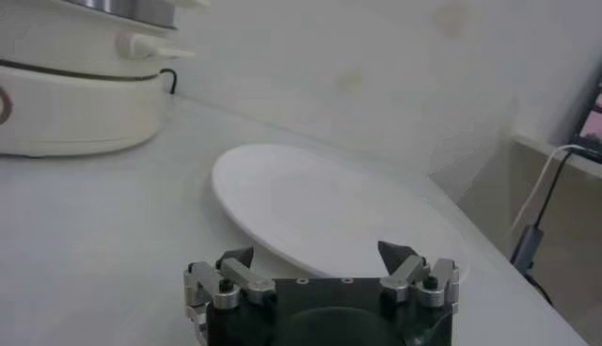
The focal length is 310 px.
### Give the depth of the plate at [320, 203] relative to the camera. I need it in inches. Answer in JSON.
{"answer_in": 15.9}

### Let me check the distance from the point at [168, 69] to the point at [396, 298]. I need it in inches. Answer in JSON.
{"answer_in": 26.2}

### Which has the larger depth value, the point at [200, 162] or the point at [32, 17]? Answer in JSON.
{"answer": "point at [200, 162]"}

